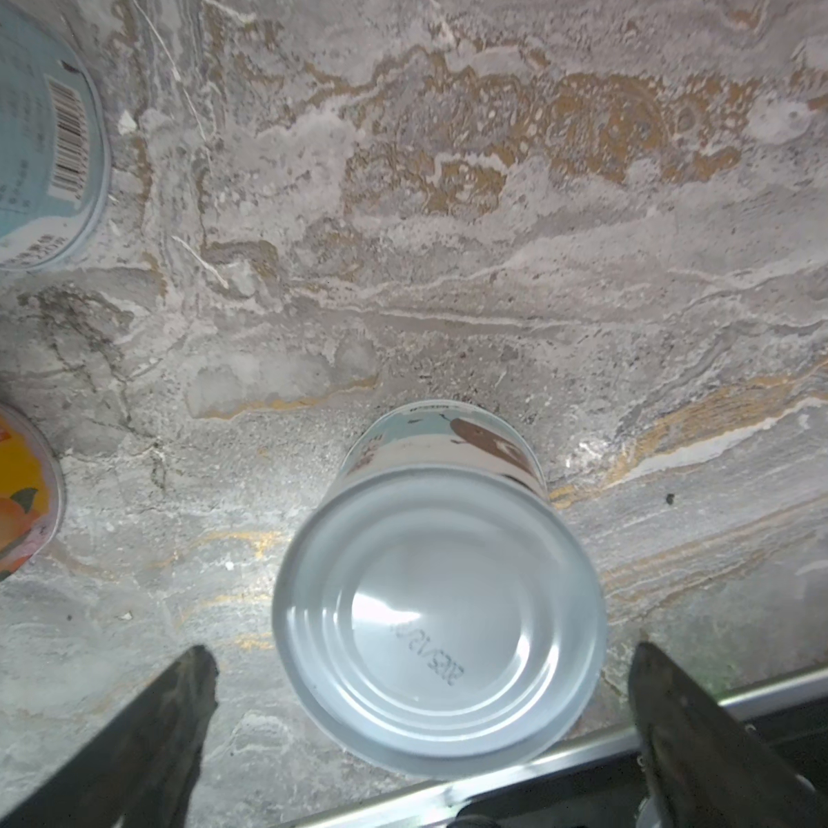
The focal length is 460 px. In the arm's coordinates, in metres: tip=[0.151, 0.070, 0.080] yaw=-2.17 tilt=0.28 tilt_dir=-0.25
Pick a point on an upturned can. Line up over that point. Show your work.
Upturned can: pixel (439, 615)
Going straight down, the gripper lands at: (419, 637)
Gap right in the picture ~ 0.005 m
Gap up in the picture ~ 0.006 m
Picture right, in the arm's axes = (cos(yaw), sin(yaw)) = (cos(-2.17), sin(-2.17)) = (-0.564, -0.826)
Picture up, in the arm's axes = (-sin(yaw), cos(yaw)) = (0.826, -0.564)
Move = gap right * picture right + gap up * picture up = 0.005 * (-0.564, -0.826) + 0.006 * (0.826, -0.564) = (0.002, -0.008) m
New position = tip + move = (0.151, 0.070) + (0.002, -0.008) = (0.153, 0.062) m
Length of the move = sqrt(0.002**2 + (-0.008)**2) = 0.008 m
Already lined up (within 0.02 m)? 0.008 < 0.02, so yes
